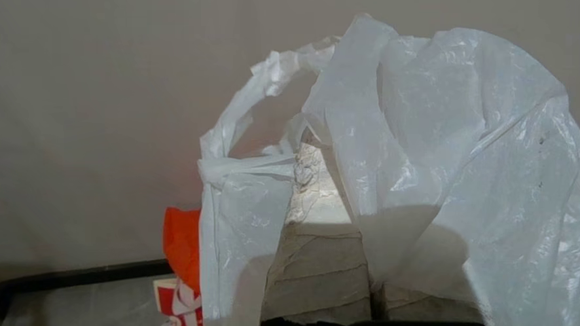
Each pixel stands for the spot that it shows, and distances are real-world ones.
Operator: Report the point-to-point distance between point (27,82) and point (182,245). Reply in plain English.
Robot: The vector from point (27,82) to point (182,245) has a length of 32.3cm.
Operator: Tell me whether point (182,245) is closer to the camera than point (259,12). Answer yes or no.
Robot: No.
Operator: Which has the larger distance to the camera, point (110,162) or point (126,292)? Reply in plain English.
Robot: Comparing point (126,292) and point (110,162), the more distant object is point (126,292).
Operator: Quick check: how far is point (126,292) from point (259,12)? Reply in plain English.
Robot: The direct distance between point (126,292) and point (259,12) works out to 70.0cm.
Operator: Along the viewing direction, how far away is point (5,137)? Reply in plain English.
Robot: The distance between the lens and point (5,137) is 68.9cm.
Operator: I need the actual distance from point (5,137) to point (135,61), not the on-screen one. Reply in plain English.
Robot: Point (5,137) and point (135,61) are 26.4cm apart.
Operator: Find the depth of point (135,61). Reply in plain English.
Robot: Point (135,61) is at a depth of 60.7cm.
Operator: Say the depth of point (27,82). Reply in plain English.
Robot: Point (27,82) has a depth from the camera of 62.1cm.
